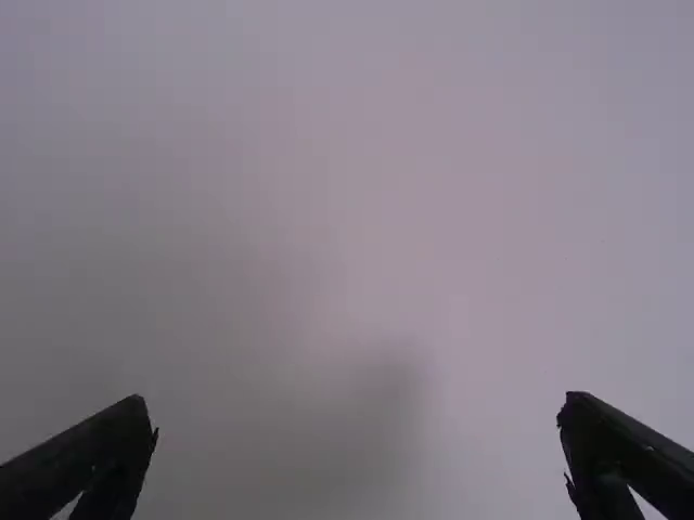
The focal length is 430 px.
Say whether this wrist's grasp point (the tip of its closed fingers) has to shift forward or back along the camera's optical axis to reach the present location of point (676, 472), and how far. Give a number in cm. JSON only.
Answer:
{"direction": "back", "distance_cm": 3.3}

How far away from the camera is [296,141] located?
14.7 cm

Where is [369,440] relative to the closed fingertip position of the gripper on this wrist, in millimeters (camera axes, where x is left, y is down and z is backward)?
(-4, 24, -46)

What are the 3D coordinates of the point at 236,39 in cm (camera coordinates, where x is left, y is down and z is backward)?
(4.2, -7.9, -14.7)

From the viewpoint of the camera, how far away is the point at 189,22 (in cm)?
14.4

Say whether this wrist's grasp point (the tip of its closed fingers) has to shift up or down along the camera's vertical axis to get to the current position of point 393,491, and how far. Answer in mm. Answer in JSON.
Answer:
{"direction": "down", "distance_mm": 41}

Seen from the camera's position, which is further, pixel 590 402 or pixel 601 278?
pixel 601 278

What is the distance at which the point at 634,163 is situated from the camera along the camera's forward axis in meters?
0.181

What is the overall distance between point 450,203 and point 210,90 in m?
0.093

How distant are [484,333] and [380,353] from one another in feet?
0.132

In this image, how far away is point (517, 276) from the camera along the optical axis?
161mm

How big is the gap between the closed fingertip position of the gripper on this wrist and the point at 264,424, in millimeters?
51

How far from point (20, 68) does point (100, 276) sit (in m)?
0.069

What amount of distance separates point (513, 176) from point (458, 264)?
0.143 feet

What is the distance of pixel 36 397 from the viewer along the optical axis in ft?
0.394

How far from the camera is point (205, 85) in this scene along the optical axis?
14.2 centimetres

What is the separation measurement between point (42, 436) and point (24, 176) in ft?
0.252

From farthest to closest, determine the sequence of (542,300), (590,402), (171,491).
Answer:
(542,300) > (171,491) > (590,402)

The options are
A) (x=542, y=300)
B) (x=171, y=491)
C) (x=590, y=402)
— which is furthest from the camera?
(x=542, y=300)

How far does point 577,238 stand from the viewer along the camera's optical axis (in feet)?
0.555

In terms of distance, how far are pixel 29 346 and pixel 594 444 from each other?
14.7cm

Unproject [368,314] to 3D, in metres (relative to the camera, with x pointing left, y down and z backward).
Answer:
(-0.004, 0.017, -0.146)

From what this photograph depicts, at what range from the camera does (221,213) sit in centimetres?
13.8

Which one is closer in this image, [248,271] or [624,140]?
[248,271]

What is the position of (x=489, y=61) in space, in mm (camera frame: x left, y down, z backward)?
(-54, -82, -170)

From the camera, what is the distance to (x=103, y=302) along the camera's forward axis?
0.127 metres

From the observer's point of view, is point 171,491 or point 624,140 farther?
point 624,140
